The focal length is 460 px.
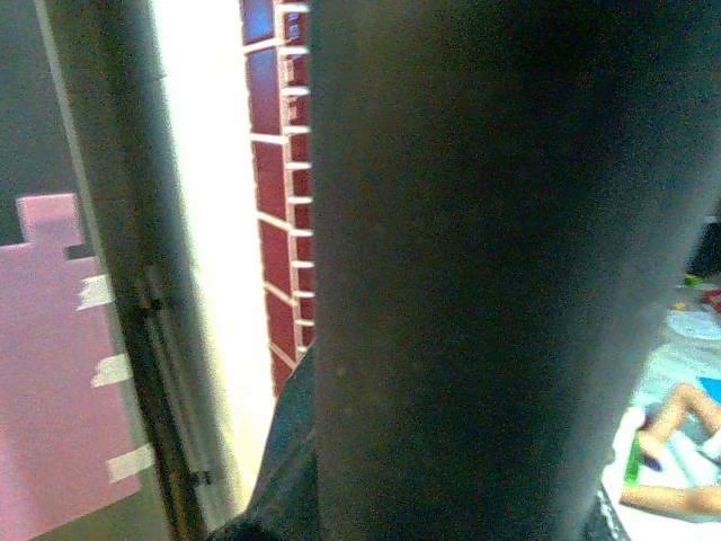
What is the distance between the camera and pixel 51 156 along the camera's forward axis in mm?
450

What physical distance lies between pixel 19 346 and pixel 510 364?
1.835ft

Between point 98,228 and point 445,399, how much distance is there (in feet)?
1.71

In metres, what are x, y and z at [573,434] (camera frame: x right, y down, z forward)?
(0.032, 0.025, 0.068)

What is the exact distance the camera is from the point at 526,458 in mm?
68

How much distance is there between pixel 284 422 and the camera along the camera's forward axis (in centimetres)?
8.6

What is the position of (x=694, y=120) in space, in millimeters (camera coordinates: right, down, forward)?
(38, -17, 52)

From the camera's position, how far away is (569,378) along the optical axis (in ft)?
0.21

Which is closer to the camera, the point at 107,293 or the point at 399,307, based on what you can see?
the point at 399,307

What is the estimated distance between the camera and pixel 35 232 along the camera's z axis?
1.499 feet

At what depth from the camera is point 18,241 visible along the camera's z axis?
0.45 meters

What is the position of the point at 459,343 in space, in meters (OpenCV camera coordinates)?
(0.013, 0.011, 0.062)

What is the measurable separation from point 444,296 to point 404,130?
0.02 m

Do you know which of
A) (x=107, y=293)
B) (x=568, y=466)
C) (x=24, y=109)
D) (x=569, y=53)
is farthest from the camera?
(x=107, y=293)

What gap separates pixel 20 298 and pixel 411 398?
53.0 centimetres

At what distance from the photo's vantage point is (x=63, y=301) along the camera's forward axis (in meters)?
0.48

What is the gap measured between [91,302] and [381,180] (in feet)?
1.76

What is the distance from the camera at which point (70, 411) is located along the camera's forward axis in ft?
1.69

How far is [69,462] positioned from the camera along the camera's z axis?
528 mm

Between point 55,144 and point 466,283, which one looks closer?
point 466,283

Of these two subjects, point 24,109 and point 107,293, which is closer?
point 24,109

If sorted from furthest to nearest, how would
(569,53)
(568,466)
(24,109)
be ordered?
1. (24,109)
2. (568,466)
3. (569,53)
